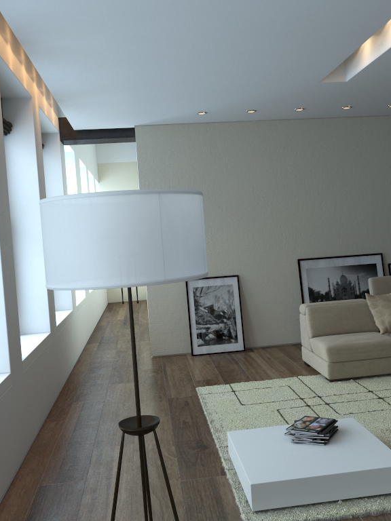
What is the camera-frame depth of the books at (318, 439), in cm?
391.6
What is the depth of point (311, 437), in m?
3.921
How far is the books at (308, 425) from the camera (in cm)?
392.4
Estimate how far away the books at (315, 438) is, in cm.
391.5
